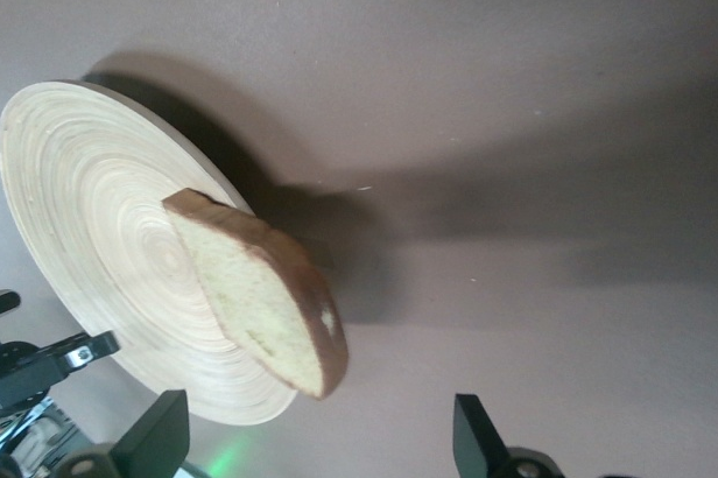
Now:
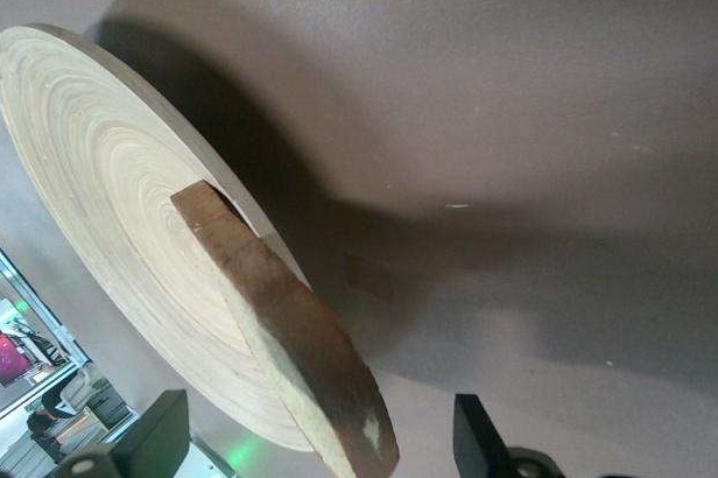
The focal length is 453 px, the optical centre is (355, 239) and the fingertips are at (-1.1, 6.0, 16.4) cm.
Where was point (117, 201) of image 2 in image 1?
[95, 231]
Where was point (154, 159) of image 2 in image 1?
[137, 182]
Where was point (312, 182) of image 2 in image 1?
[263, 179]
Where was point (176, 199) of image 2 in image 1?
[167, 201]
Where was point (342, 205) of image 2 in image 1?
[286, 189]
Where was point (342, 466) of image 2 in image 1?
[308, 363]
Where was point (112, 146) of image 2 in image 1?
[98, 178]
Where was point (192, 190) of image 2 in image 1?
[179, 194]
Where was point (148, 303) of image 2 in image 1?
[120, 327]
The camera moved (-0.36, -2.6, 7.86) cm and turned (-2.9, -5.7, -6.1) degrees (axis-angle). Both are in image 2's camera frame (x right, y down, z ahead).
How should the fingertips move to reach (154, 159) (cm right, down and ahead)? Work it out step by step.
Same point in image 1: (137, 182)
Lens distortion: small
Without the rotation = (137, 182) rotated by (2.9, 5.7, 6.1) degrees = (197, 142)
Parallax in x = 197 - 154 = 43 px
Pixels from centre = 197 - 355 = -158 px
Depth = (focal length · move right - pixels from centre · move ahead) / parallax = (453 · (-0.36) - (-158) · 7.86) / 43 = (-163.08 - (-1241.88)) / 43 = 1078.8 / 43 = 25.1 cm
Right of the camera = (x - centre x) · depth / focal length = (154 - 355) · 25.1 / 453 = -11.1 cm
Down from the camera = (y - centre y) · depth / focal length = (159 - 239) · 25.1 / 453 = -4.4 cm
From the fingertips = (right, down, depth) - fingertips = (-11.1, -4.4, 25.1) - (-1.1, 6.0, 16.4) = (-10.0, -10.4, 8.7) cm
Would the fingertips close on that exact spot? no
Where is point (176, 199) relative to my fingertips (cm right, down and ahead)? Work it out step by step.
Same point in image 1: (167, 201)
Lens distortion: small
Without the rotation = (167, 201) rotated by (2.9, 5.7, 6.1) degrees = (223, 163)
Parallax in x = 223 - 176 = 47 px
Pixels from centre = 223 - 355 = -132 px
Depth = (focal length · move right - pixels from centre · move ahead) / parallax = (453 · (-0.36) - (-132) · 7.86) / 47 = (-163.08 - (-1037.52)) / 47 = 874.44 / 47 = 18.6 cm
Right of the camera = (x - centre x) · depth / focal length = (176 - 355) · 18.6 / 453 = -7.3 cm
Down from the camera = (y - centre y) · depth / focal length = (199 - 239) · 18.6 / 453 = -1.6 cm
From the fingertips = (right, down, depth) - fingertips = (-7.3, -1.6, 18.6) - (-1.1, 6.0, 16.4) = (-6.2, -7.6, 2.2) cm
Would the fingertips close on that exact spot? no
